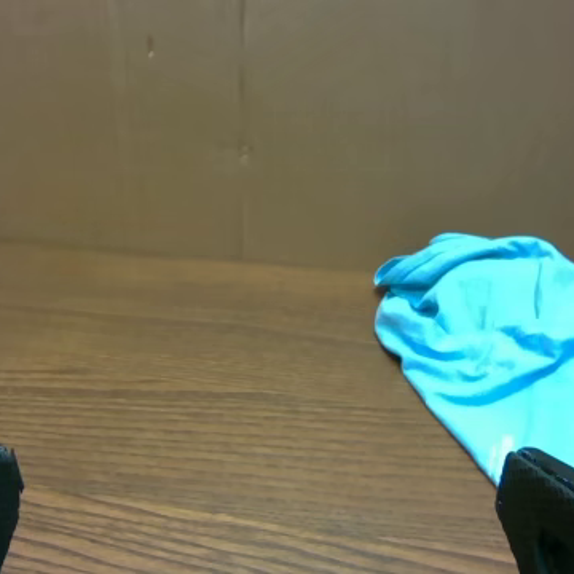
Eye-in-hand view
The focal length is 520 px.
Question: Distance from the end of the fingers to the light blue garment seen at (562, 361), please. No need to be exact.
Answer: My estimate: 15 inches.

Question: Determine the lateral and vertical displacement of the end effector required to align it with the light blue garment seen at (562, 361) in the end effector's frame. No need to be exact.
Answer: Shift 9 inches right and 6 inches down.

